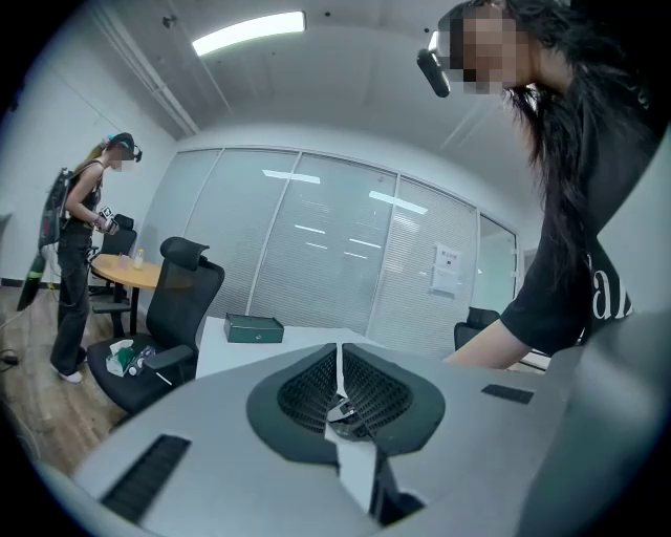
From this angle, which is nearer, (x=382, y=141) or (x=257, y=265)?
(x=257, y=265)

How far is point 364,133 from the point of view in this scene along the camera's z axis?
4.920ft

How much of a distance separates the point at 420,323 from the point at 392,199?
1220 millimetres

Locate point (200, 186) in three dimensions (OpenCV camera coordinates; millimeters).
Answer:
(-1581, -961, 1385)

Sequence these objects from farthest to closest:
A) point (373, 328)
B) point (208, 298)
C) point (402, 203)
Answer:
1. point (402, 203)
2. point (373, 328)
3. point (208, 298)

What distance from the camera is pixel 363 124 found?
150.5 cm

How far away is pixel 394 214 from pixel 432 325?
3.703 ft

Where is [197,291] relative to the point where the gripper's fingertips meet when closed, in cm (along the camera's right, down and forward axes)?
(-73.3, 6.4, 55.8)

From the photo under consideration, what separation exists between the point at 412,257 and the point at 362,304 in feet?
2.104

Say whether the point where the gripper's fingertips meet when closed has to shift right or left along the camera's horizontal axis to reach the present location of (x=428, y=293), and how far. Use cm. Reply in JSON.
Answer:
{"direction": "right", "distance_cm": 85.4}

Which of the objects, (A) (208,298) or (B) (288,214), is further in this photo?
(B) (288,214)

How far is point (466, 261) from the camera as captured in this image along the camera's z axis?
1406 millimetres

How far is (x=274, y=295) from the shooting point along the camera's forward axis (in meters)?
1.321

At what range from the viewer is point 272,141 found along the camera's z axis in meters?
1.460

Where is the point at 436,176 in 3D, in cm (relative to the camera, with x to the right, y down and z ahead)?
(114.7, -105.5, 149.2)

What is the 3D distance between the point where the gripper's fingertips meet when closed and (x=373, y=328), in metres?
1.334

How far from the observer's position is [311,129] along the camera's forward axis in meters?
1.485

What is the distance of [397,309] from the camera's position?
1339 millimetres

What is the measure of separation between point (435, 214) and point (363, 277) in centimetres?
102.3

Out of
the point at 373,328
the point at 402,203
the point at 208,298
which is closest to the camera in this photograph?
the point at 208,298

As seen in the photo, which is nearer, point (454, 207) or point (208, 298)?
point (208, 298)

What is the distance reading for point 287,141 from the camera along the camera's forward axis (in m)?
1.466

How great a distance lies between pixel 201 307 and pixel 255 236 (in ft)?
2.836

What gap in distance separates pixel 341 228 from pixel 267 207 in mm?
735

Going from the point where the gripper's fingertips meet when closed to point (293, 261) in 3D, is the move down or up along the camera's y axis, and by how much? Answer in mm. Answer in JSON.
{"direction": "up", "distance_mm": 113}

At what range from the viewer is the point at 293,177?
1431mm

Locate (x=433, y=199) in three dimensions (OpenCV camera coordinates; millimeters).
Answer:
(1033, -734, 1460)
